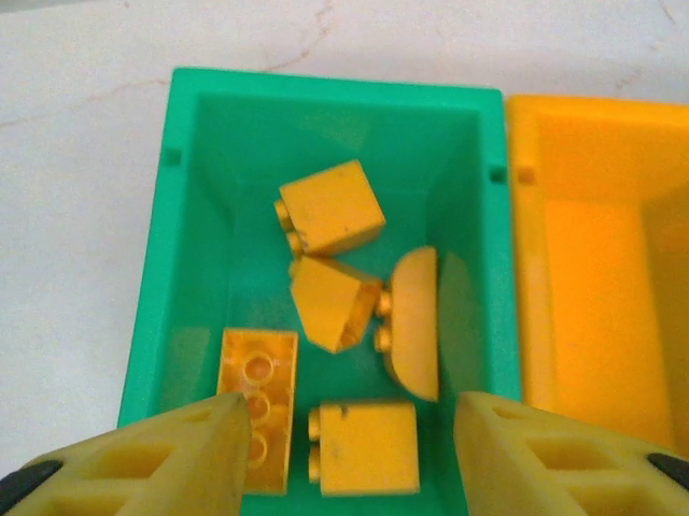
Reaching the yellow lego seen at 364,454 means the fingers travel 0.6 centimetres to the right, 6.8 centimetres down and 4.5 centimetres forward.
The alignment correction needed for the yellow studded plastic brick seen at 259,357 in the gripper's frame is 3.8 centimetres to the left and 4.4 centimetres down.
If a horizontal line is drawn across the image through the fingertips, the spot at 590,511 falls below it.
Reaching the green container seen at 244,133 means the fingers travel 4.2 centimetres to the left, 4.4 centimetres up and 10.3 centimetres forward.
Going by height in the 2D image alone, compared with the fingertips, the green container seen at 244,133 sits higher.
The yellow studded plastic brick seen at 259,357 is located 9.4 centimetres from the end effector's fingertips.
